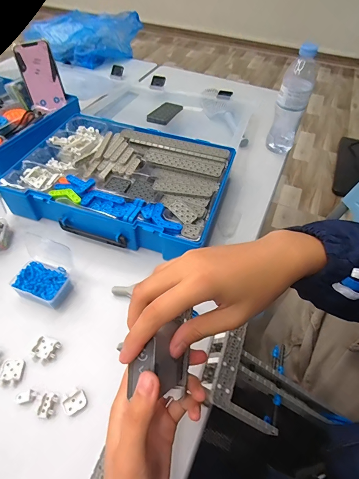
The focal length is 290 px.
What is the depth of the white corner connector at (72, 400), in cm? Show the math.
Opposite edges: (62, 410), (86, 395)
Real size ≈ 3.3 cm
Size in pixels = √((86 - 62)² + (410 - 395)²) = 28 px
Distance = focal length × real size / size in pixels = 290 × 3.3 / 28 = 34.2 cm
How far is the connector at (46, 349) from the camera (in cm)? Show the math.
Opposite edges: (54, 339), (41, 362)
Real size ≈ 3.5 cm
Size in pixels = √((54 - 41)² + (362 - 339)²) = 26 px
Distance = focal length × real size / size in pixels = 290 × 3.5 / 26 = 39.0 cm
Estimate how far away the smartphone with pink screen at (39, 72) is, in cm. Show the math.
Opposite edges: (28, 42), (54, 111)
Real size ≈ 16.8 cm
Size in pixels = √((54 - 28)² + (111 - 42)²) = 74 px
Distance = focal length × real size / size in pixels = 290 × 16.8 / 74 = 65.8 cm
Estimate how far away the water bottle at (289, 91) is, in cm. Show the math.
Opposite edges: (311, 42), (274, 152)
Real size ≈ 25.0 cm
Size in pixels = √((311 - 274)² + (152 - 42)²) = 116 px
Distance = focal length × real size / size in pixels = 290 × 25.0 / 116 = 62.5 cm
